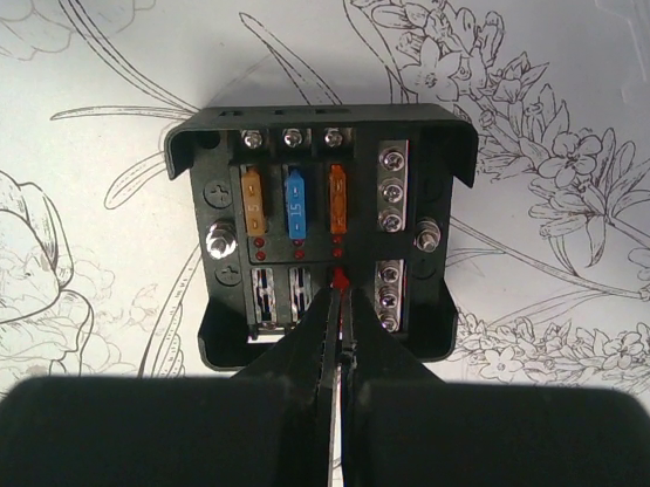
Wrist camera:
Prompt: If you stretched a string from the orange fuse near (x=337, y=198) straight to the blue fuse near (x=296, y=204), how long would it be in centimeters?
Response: Close to 1.2 cm.

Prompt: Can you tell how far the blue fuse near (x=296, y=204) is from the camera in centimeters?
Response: Somewhere near 13.6 cm.

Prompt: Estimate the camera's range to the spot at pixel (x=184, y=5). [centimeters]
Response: It's 14.2 cm away.

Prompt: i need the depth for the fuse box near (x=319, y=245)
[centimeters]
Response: Its depth is about 14.9 cm.

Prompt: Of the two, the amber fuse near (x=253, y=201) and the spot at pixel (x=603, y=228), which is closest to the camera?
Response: That would be the amber fuse near (x=253, y=201).

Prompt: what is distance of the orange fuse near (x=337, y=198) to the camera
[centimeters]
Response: The orange fuse near (x=337, y=198) sits about 13.8 cm away.

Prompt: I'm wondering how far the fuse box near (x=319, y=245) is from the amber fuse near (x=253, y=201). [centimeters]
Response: About 2.6 cm, straight-line.

